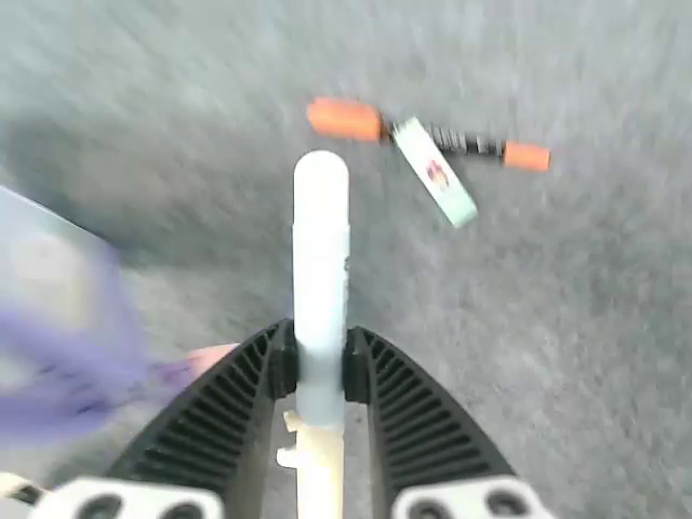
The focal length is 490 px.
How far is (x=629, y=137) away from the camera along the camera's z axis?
11.31 inches

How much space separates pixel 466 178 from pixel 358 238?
0.074 m

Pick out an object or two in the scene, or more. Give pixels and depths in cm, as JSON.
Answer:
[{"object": "white marker", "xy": [321, 249], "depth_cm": 11.9}, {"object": "pen", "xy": [454, 142], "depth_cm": 29.7}]

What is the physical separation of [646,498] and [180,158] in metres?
0.341

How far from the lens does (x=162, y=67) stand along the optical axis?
1.021 feet

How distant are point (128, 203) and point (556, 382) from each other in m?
0.281

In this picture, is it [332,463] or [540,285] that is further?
[540,285]

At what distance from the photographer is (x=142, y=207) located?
1.015 feet

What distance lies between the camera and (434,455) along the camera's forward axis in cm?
8.9

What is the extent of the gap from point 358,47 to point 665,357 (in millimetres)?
257

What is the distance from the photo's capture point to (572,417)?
286 mm

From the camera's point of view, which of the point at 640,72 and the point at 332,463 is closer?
the point at 332,463

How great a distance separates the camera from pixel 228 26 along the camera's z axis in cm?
31.0

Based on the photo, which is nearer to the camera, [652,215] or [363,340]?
[363,340]

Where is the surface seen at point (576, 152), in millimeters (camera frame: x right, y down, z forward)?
(139, -59, 289)

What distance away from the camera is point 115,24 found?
0.316 meters

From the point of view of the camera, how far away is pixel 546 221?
0.288m

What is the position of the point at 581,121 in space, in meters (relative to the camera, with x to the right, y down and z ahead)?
(0.141, -0.078, 0.289)
